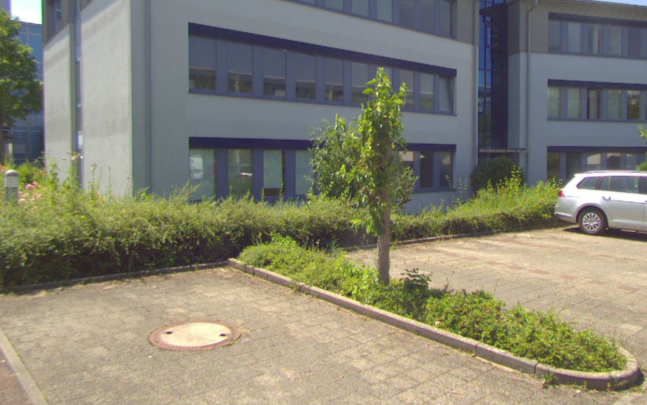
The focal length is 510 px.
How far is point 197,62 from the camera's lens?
1536 cm

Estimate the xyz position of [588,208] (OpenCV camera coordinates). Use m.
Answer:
(6.17, 0.14, 11.67)

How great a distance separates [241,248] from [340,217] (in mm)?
1921

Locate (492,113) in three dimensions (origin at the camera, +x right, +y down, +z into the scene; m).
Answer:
(8.65, -4.39, 25.61)

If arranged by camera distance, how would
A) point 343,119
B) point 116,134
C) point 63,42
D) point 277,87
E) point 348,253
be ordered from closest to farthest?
point 343,119, point 348,253, point 116,134, point 277,87, point 63,42

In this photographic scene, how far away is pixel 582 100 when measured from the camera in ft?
82.7

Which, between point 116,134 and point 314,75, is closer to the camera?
point 116,134

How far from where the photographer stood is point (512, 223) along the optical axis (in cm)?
1205

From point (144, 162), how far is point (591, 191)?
453 inches

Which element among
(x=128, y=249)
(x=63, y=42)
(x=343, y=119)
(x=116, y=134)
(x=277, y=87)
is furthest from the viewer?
(x=63, y=42)

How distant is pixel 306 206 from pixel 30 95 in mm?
34465

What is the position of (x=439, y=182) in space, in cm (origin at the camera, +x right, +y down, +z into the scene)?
(503, -85, 2200)

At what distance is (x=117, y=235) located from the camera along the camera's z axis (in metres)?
6.56

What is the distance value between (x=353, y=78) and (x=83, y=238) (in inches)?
676

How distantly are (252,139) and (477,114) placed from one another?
38.0 ft

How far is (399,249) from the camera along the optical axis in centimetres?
873

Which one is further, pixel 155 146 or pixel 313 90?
pixel 313 90

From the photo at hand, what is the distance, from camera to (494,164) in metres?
20.7

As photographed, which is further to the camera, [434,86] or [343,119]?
[434,86]

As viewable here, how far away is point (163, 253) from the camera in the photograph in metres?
6.92

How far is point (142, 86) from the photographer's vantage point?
14194mm

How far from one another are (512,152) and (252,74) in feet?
48.6

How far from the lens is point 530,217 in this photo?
41.3ft
